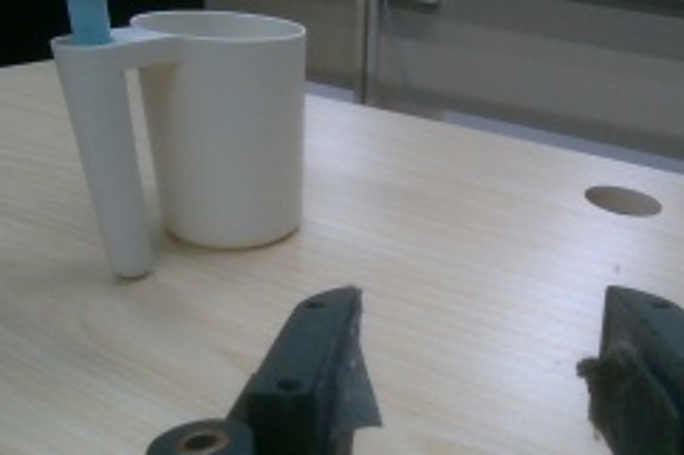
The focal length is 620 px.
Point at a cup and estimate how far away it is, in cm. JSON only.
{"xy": [216, 60], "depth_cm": 24.5}
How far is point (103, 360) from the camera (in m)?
0.220
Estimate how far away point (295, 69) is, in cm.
27.0
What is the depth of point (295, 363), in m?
0.078
